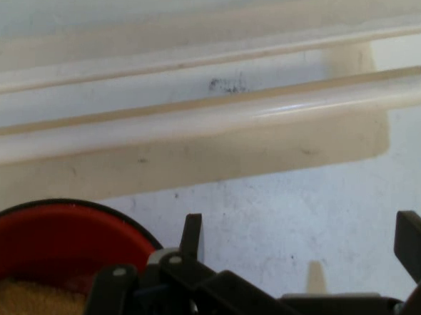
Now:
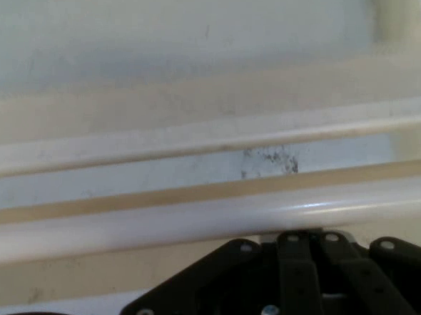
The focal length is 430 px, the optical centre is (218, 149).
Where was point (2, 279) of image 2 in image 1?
[18, 189]
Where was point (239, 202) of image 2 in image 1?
[196, 112]
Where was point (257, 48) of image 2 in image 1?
[218, 0]
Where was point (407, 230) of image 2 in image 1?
[333, 142]
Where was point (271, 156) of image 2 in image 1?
[230, 89]
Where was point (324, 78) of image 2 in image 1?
[249, 17]
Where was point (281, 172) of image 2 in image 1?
[237, 101]
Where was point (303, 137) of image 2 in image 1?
[232, 57]
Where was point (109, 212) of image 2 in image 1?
[102, 122]
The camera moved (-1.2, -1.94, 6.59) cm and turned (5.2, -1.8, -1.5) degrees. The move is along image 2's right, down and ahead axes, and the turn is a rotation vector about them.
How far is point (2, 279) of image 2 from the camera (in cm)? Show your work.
Match in image 1: (18, 189)
Lens distortion: small
With the camera's turn undone = (18, 189) rotated by (-5.2, 1.8, 1.5) degrees = (30, 223)
Disparity in y = 223 - 279 = -56 px
Pixels from centre = 223 - 149 = 74 px
Depth = (focal length * move down - pixels from centre * move ahead) / disparity = (430 * (-1.94) - 74 * 6.59) / (-56) = (-834.2 - 487.66) / (-56) = -1321.86 / (-56) = 23.6 cm
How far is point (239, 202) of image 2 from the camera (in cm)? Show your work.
Match in image 1: (196, 112)
Lens distortion: small
With the camera's turn undone = (196, 112) rotated by (-5.2, 1.8, 1.5) degrees = (210, 151)
Disparity in y = 151 - 202 = -51 px
Pixels from centre = 151 - 149 = 2 px
Depth = (focal length * move down - pixels from centre * move ahead) / disparity = (430 * (-1.94) - 2 * 6.59) / (-51) = (-834.2 - 13.18) / (-51) = -847.38 / (-51) = 16.6 cm
